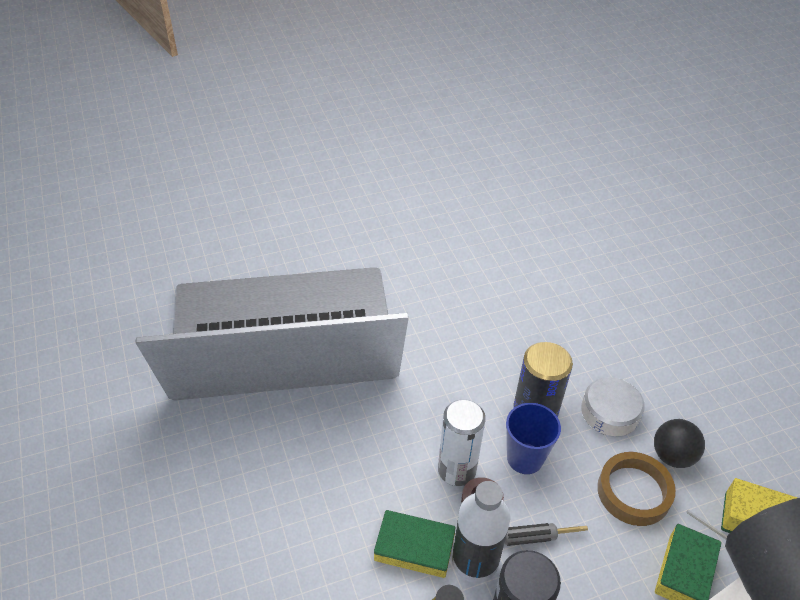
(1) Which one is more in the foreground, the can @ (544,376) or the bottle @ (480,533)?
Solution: The bottle.
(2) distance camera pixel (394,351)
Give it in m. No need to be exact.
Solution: About 1.11 meters.
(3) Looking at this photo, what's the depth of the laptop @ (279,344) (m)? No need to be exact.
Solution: About 1.04 meters.
